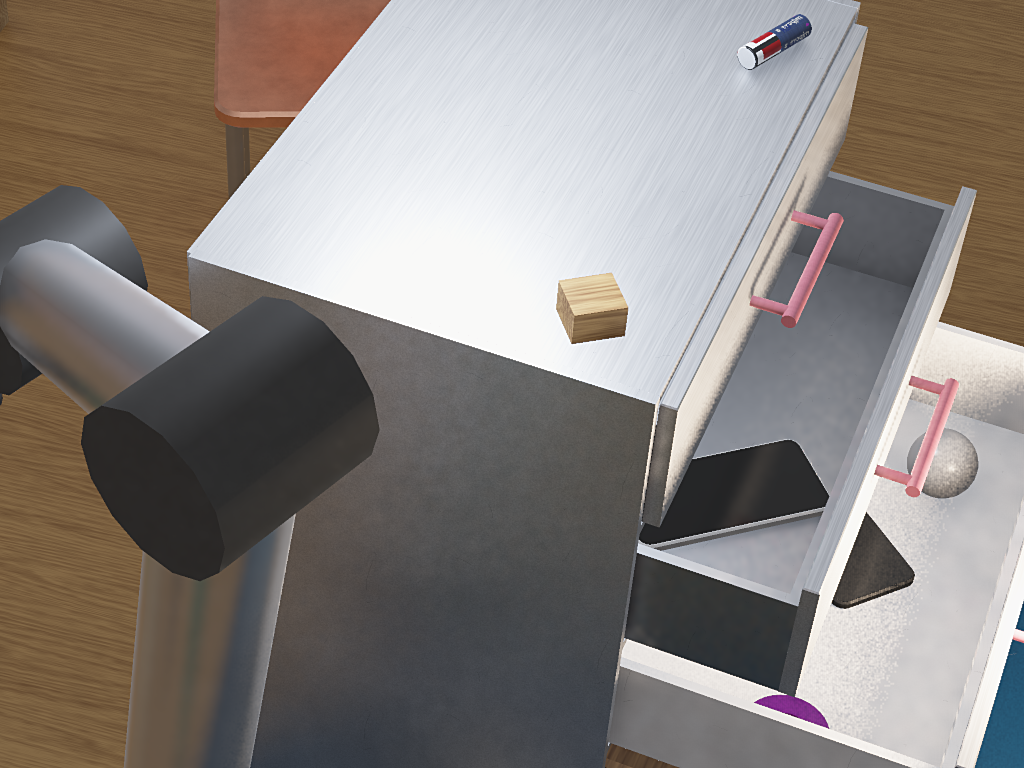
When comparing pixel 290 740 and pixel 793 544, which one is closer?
pixel 793 544

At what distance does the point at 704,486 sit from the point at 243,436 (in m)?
0.610

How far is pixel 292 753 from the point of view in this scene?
1689mm

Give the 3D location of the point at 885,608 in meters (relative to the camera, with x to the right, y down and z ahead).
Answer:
(0.293, 0.176, 1.649)

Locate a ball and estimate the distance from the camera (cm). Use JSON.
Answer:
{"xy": [947, 465], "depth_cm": 169.8}

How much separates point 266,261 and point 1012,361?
0.701 meters

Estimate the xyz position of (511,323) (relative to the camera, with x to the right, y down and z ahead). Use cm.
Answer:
(0.0, -3.8, 132.9)

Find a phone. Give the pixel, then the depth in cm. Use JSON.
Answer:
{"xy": [740, 495], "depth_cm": 155.0}

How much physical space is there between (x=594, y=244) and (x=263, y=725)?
20.85 inches

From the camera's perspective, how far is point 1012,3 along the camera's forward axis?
438.4 cm

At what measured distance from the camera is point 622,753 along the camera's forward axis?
5.519 feet

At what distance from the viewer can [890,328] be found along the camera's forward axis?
5.595 feet

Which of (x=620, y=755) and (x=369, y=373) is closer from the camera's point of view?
(x=369, y=373)

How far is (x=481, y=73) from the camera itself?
1520 millimetres

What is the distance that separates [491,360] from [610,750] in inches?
19.32

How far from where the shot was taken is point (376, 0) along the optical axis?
11.298 feet

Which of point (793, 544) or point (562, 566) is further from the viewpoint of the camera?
point (793, 544)

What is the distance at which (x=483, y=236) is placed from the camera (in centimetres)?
138.9

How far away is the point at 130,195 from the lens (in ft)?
12.361
